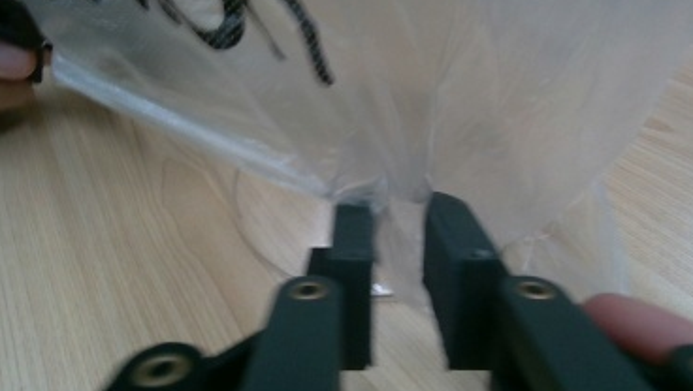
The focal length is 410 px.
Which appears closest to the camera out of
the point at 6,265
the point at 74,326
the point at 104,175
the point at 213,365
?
the point at 213,365

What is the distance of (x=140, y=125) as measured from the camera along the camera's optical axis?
0.242 metres

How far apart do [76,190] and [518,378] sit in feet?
0.715

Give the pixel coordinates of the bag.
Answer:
(494, 98)

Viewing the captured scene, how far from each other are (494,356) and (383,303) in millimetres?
82

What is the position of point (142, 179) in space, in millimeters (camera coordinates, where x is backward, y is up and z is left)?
(-210, 8, 102)

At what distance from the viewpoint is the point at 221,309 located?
0.157 m

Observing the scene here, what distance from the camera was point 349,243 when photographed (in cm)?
8.1

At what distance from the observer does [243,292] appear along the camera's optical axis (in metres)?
0.161

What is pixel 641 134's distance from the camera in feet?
0.690

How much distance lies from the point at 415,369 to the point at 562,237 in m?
0.086

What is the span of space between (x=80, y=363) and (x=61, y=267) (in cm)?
4.9

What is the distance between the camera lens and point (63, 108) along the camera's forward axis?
26.0 cm

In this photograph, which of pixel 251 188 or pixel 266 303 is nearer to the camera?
pixel 266 303

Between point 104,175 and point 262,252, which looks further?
point 104,175

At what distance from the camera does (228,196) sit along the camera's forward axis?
0.649 feet

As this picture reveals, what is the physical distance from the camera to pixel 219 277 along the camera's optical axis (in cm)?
16.7

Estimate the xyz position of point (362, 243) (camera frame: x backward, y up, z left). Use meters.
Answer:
(-0.081, -0.009, -0.003)
